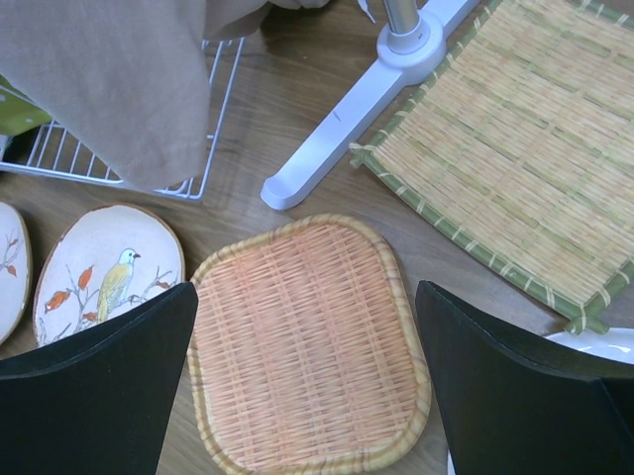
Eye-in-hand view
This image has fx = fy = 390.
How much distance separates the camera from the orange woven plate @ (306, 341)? ~32.6 cm
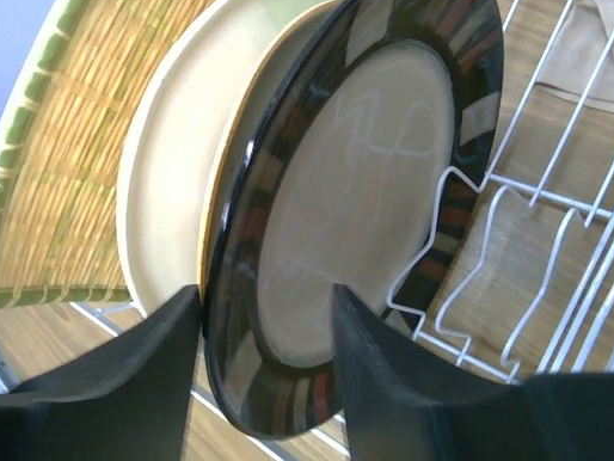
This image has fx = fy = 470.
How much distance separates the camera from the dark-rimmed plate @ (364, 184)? ~20.6 cm
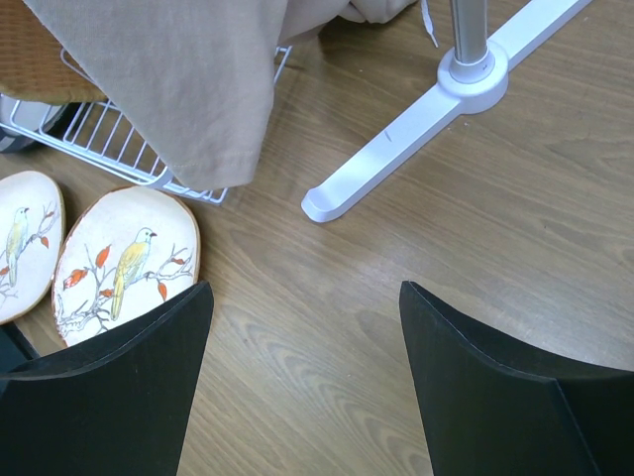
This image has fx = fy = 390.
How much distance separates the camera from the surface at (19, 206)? ~51.4 cm
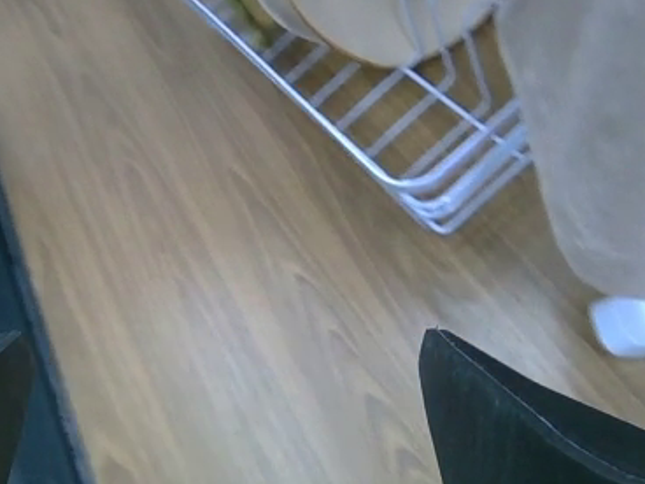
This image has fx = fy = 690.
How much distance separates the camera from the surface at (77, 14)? ~61.7 cm
